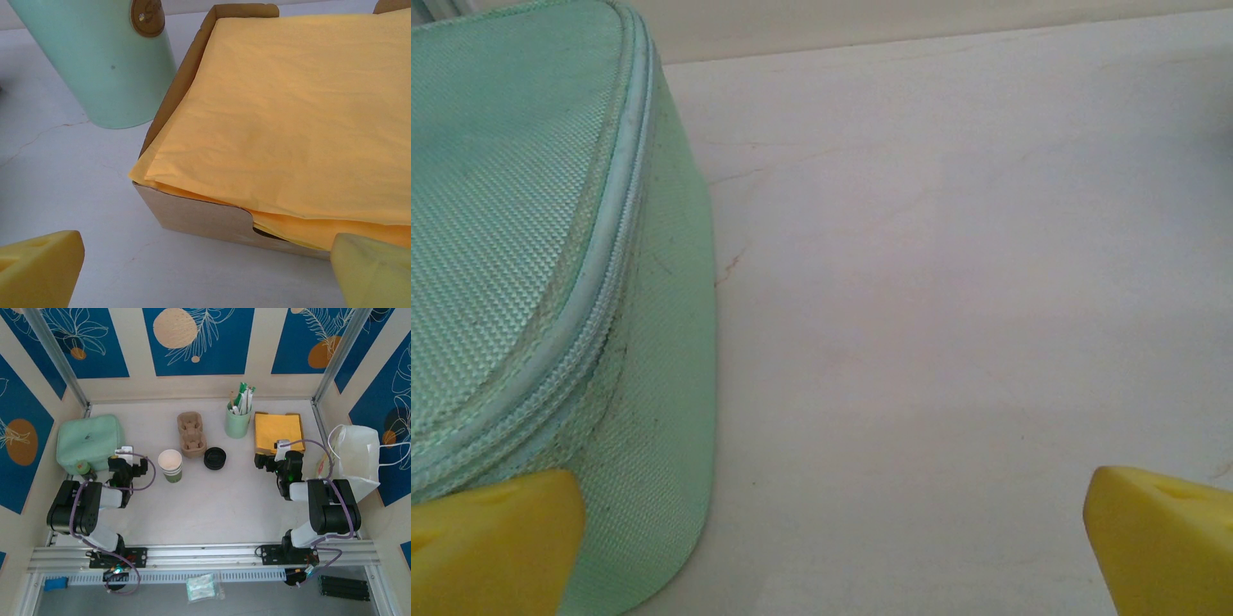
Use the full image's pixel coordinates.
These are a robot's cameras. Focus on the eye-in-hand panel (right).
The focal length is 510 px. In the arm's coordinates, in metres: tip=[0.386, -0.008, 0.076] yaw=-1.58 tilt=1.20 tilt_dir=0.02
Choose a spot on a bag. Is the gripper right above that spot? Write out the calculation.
Bag: at (528, 258)
Spot straight below the gripper: (850, 587)
Offset right in the image ~ -0.060 m
Offset up in the image ~ 0.040 m
Image right, in the arm's axes = (cos(yaw), sin(yaw)) = (cos(-1.58), sin(-1.58)) = (-0.009, -1.000)
Image up, in the arm's axes = (-sin(yaw), cos(yaw)) = (1.000, -0.009)
Move = offset right * image right + offset up * image up = -0.060 * (-0.009, -1.000) + 0.040 * (1.000, -0.009) = (0.041, 0.060) m
Target = tip + move = (0.386, -0.008) + (0.041, 0.060) = (0.427, 0.052) m
Distance to move = sqrt(0.041**2 + 0.060**2) = 0.073 m
Lined up (within 0.02 m)? 0.073 >= 0.02, so no
